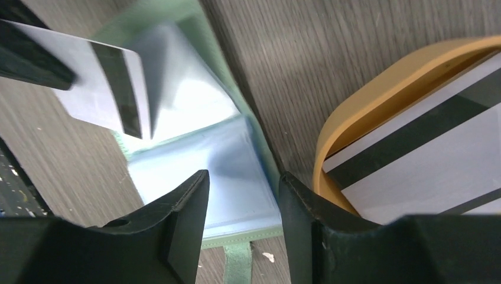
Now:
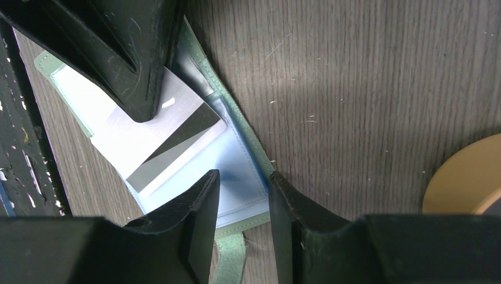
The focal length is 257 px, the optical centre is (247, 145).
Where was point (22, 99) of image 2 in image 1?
[11, 168]
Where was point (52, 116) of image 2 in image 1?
[37, 175]
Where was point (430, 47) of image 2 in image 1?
[281, 38]
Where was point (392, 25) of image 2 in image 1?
[245, 29]
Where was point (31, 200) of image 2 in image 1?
hidden
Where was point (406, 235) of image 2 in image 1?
on the gripper
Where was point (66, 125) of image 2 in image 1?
[48, 179]
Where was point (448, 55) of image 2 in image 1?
[298, 40]
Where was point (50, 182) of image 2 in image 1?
hidden
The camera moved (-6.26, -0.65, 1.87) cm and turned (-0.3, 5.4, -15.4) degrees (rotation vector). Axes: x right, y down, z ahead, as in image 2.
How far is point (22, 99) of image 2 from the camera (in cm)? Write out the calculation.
Match in image 1: (11, 168)
Lens distortion: small
Without the rotation = (11, 168) rotated by (0.3, -5.4, 15.4) degrees = (-35, 96)
Parallax in x = -35 − 22 = -57 px
Pixels from centre = -35 − 247 = -282 px
Depth = (focal length × move right − pixels from centre × move ahead) ÷ parallax = (257 × (-6.26) − (-282) × 1.87) ÷ (-57) = (-1608.82 − (-527.34)) ÷ (-57) = -1081.48 ÷ (-57) = 19.0 cm
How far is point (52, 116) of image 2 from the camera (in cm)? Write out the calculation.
Match in image 1: (37, 175)
Lens distortion: small
Without the rotation = (37, 175) rotated by (0.3, -5.4, 15.4) degrees = (-7, 111)
Parallax in x = -7 − 52 = -59 px
Pixels from centre = -7 − 247 = -254 px
Depth = (focal length × move right − pixels from centre × move ahead) ÷ parallax = (257 × (-6.26) − (-254) × 1.87) ÷ (-59) = (-1608.82 − (-474.98)) ÷ (-59) = -1133.84 ÷ (-59) = 19.2 cm
